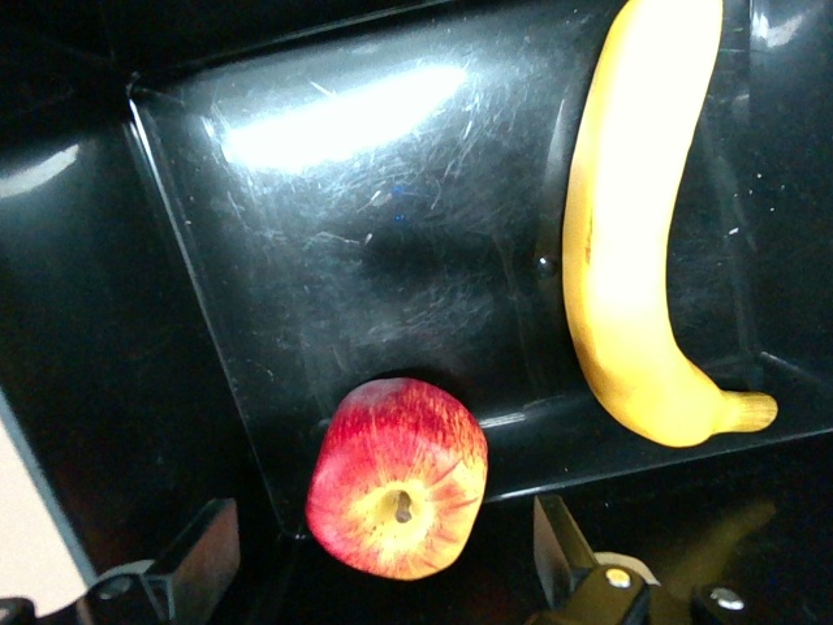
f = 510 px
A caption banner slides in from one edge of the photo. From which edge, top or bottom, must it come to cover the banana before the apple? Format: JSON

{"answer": "top"}

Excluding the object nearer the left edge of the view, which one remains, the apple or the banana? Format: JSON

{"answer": "the banana"}

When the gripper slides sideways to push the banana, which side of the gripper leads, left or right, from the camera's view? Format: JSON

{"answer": "right"}

